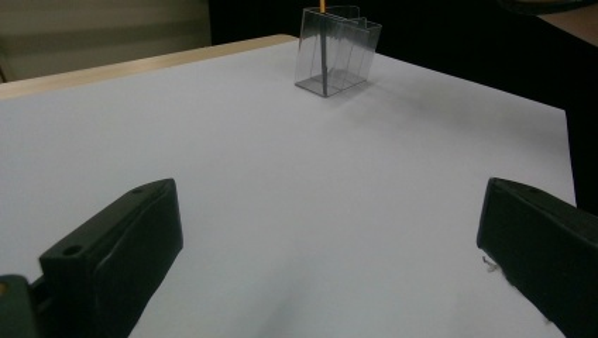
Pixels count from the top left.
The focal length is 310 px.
What's the distance from my viewpoint to the holder at pixel (336, 52)?
(A) 89.3 centimeters
(B) 38.6 centimeters
(C) 25.4 centimeters
(D) 58.7 centimeters
B

What's the distance from my viewpoint to the spot at pixel (480, 317)?
(A) 8.4 centimeters
(B) 18.5 centimeters
B

What's the distance from my viewpoint to the spot at pixel (358, 148)?
(A) 32.5 centimeters
(B) 60.8 centimeters
A

